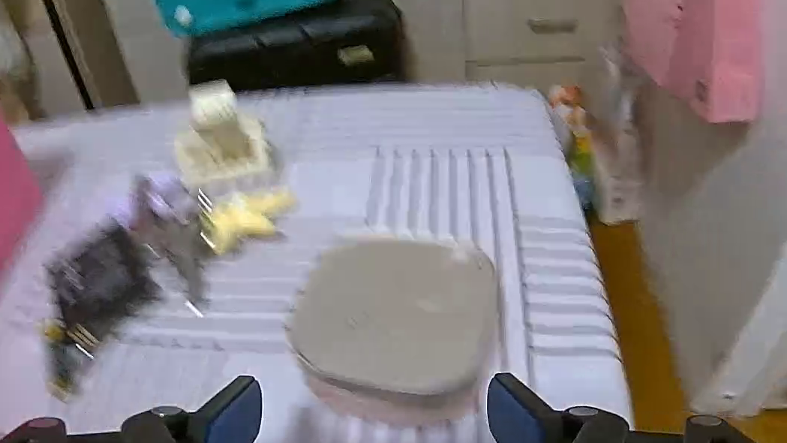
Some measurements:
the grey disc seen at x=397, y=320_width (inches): 3
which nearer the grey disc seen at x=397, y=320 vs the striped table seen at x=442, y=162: grey disc
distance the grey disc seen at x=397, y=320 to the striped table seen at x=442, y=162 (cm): 13
